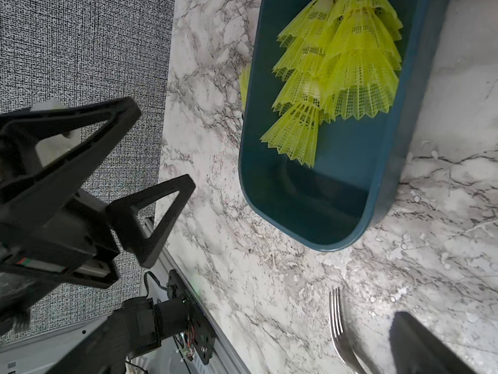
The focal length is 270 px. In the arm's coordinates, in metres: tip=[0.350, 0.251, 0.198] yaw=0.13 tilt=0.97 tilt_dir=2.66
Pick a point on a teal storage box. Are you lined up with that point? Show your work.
Teal storage box: pixel (321, 203)
Spot straight below the gripper: (440, 254)
Error right in the image ~ -0.112 m
Error up in the image ~ 0.032 m
Image right, in the arm's axes = (cos(yaw), sin(yaw)) = (cos(0.13), sin(0.13)) = (0.992, 0.130)
Image up, in the arm's axes = (-sin(yaw), cos(yaw)) = (-0.130, 0.992)
Move = error right * image right + error up * image up = -0.112 * (0.992, 0.130) + 0.032 * (-0.130, 0.992) = (-0.115, 0.017) m
Target = tip + move = (0.350, 0.251) + (-0.115, 0.017) = (0.235, 0.268) m
Distance to move = sqrt((-0.115)**2 + 0.017**2) = 0.116 m
Lined up (within 0.02 m)? 0.116 >= 0.02, so no
